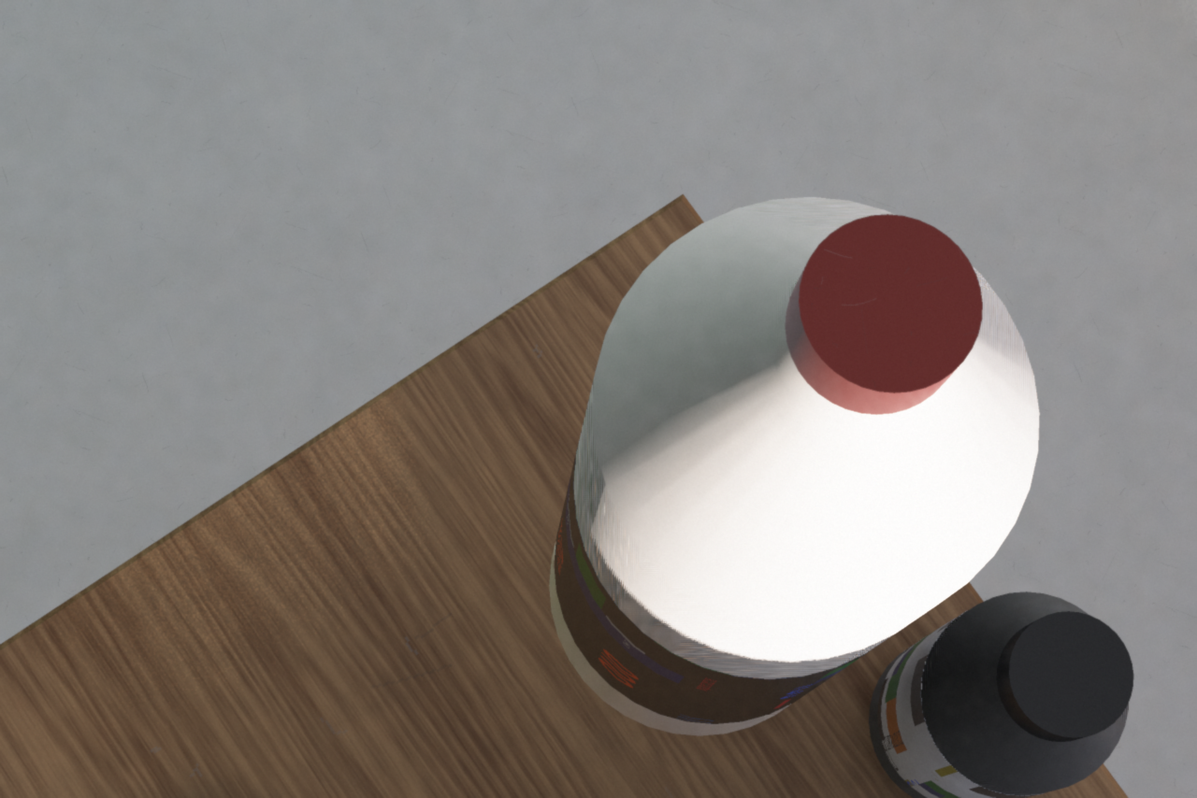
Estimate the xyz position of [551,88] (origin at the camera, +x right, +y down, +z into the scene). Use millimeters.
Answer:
(-33, -218, 1569)

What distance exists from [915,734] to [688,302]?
220 mm

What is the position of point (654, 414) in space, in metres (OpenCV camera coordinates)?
(0.010, 0.003, 0.417)

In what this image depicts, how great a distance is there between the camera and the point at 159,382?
1505 mm

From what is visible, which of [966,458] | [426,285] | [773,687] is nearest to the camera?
[966,458]

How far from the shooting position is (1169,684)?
1.50 metres

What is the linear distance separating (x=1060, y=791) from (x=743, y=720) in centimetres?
10.8

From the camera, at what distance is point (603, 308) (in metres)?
0.68

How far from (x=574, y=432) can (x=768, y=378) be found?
0.29 meters

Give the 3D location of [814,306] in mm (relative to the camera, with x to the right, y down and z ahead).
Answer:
(35, -15, 361)

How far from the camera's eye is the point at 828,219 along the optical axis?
42.4 cm

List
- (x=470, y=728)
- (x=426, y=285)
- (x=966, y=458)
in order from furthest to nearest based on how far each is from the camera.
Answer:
(x=426, y=285), (x=470, y=728), (x=966, y=458)

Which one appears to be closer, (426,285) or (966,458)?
(966,458)

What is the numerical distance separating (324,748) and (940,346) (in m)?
0.34

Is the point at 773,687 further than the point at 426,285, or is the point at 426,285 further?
the point at 426,285

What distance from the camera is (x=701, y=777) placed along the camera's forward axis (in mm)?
651

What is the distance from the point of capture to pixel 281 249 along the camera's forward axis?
5.022 ft

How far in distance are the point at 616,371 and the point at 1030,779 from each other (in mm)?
195

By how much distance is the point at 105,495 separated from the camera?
1485 millimetres

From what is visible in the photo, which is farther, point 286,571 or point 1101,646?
point 286,571

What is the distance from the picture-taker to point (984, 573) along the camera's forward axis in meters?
1.51

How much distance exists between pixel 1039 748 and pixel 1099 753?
2.2 cm

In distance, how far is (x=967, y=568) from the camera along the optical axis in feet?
1.41
